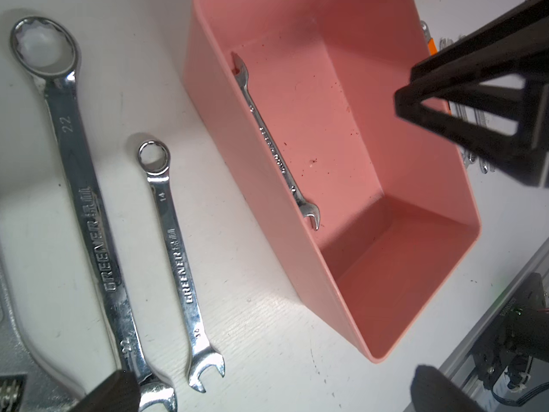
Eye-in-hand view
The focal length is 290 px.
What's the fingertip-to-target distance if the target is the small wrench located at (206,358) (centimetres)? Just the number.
14.4
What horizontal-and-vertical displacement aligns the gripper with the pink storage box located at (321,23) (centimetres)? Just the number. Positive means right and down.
[+3.9, -11.6]
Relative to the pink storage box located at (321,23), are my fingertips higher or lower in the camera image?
lower
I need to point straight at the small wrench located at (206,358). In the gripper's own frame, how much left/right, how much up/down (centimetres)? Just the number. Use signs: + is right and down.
[-5.4, +9.9]
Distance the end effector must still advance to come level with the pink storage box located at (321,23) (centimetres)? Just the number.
24.0
